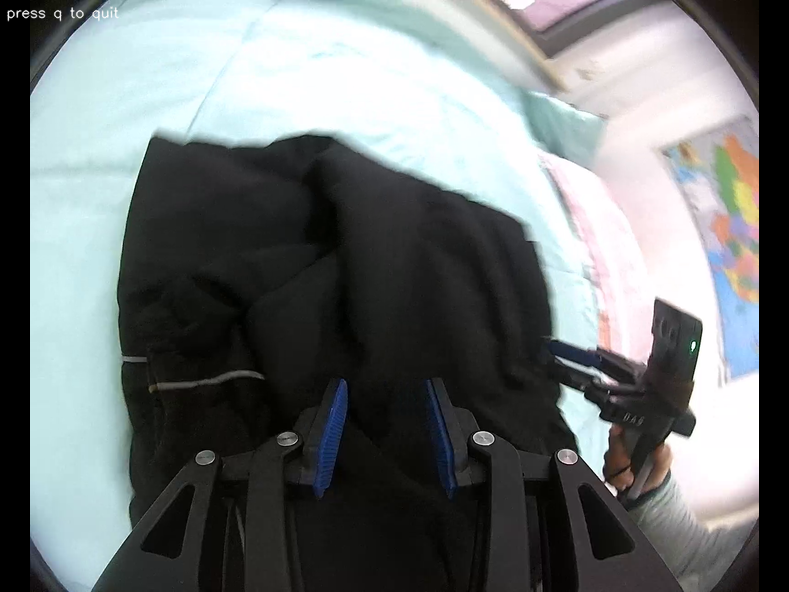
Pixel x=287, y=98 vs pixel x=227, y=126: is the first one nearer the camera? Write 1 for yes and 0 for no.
0
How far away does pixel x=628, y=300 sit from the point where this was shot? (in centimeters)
approximately 58.1cm
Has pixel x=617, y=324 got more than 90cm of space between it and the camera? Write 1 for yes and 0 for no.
0
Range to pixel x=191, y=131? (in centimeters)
approximately 16.2cm
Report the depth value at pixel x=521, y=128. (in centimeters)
approximately 62.1cm
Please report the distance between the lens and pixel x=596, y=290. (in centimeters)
approximately 61.8cm
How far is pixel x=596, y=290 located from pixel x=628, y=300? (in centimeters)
approximately 11.6cm
